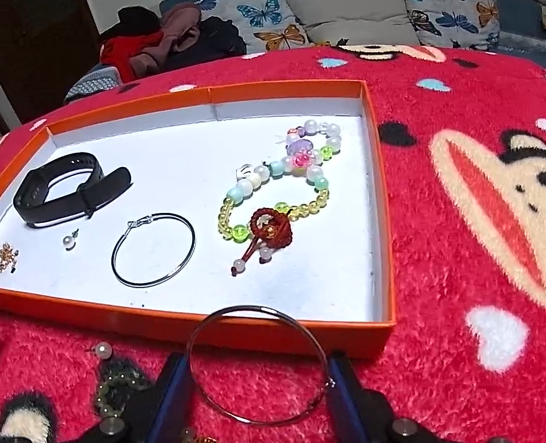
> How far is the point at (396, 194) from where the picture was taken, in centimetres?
18.4 centimetres
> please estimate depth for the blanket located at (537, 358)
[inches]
4.1 inches
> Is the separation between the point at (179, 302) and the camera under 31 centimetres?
yes
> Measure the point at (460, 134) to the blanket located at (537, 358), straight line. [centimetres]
16.7 centimetres
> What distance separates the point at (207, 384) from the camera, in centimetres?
12.1 centimetres
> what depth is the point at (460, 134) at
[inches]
8.5 inches
